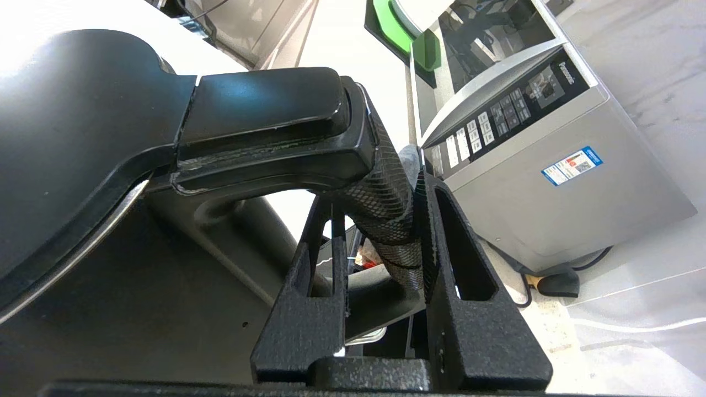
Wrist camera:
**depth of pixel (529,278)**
703 millimetres

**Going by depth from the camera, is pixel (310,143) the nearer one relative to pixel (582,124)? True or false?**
true

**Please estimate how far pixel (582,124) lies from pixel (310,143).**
445 millimetres

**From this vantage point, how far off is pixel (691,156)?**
616 millimetres

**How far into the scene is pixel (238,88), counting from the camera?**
92 millimetres

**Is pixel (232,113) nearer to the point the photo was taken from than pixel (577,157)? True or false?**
true

